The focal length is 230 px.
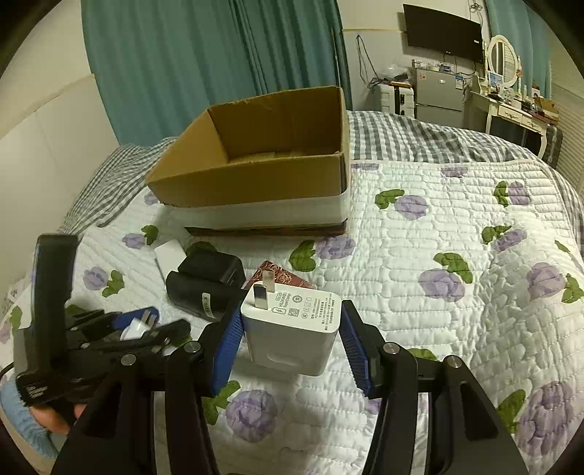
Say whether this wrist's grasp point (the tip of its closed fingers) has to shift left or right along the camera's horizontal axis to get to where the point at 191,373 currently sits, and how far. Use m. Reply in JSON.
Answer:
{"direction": "left", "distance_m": 0.033}

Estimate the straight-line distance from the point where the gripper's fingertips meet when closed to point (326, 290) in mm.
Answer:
85

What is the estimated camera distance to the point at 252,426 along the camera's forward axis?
0.129 metres

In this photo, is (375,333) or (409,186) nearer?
(375,333)

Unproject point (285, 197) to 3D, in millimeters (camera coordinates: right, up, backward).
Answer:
(-5, 45, -205)

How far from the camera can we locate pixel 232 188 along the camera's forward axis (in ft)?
0.665

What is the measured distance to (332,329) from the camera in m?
0.095

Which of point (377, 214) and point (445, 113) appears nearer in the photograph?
point (377, 214)

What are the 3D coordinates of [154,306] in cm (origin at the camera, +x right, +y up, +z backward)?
(-16.2, -7.1, -22.5)

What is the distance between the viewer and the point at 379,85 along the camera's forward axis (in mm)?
1241

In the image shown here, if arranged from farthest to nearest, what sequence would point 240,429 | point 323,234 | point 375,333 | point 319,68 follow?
point 319,68 > point 323,234 > point 240,429 > point 375,333

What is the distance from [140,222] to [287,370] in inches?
13.42

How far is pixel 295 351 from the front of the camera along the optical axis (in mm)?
109

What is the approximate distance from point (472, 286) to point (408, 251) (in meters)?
0.079

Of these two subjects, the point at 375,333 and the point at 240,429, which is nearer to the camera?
the point at 375,333

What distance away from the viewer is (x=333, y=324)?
0.097 metres

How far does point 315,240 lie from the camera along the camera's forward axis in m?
0.250

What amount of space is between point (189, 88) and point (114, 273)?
1429 millimetres

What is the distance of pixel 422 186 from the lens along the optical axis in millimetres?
263

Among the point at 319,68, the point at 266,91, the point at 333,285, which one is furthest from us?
the point at 266,91

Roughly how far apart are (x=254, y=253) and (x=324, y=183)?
12.0 cm

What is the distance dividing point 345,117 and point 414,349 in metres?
0.247

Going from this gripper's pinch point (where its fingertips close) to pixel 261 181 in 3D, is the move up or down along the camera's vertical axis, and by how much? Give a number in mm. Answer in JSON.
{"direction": "up", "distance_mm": 93}

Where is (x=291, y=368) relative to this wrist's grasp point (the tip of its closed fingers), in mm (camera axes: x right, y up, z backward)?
(-1, -38, 5)

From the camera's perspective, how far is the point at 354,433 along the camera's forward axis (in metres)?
0.114

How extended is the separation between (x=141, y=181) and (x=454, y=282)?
1.794 feet

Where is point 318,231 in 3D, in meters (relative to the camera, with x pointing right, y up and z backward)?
(0.030, 0.016, -0.247)
